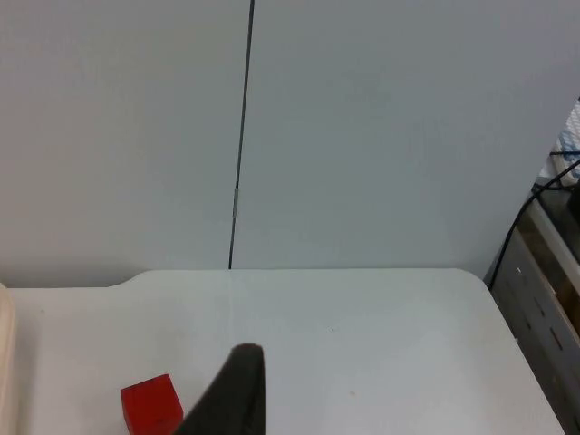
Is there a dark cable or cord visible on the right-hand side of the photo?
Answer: Yes, a dark cord runs along the right-hand side.
Does the spot at column 151, row 404 or the partition wall at column 363, row 127 sit farther from the camera?
Answer: partition wall
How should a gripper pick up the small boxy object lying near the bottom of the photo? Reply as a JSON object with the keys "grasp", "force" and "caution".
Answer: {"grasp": "close the fingers on two opposite side faces", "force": "gentle but firm", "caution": "line up with its tilted sides before closing"}
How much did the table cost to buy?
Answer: The photo can't tell us what the table cost.
